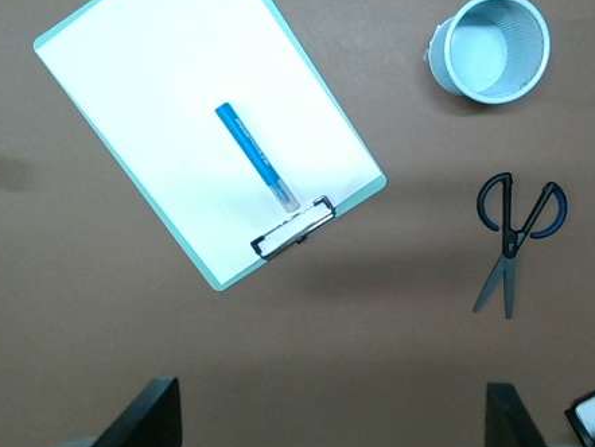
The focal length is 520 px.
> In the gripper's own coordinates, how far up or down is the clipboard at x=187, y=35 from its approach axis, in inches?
Up 7.3 inches
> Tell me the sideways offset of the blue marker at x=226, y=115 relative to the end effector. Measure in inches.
Left 5.1 inches
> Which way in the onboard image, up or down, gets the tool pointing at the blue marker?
Up
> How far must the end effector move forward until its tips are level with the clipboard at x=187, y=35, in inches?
14.7 inches
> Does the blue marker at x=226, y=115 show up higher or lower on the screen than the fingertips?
Higher
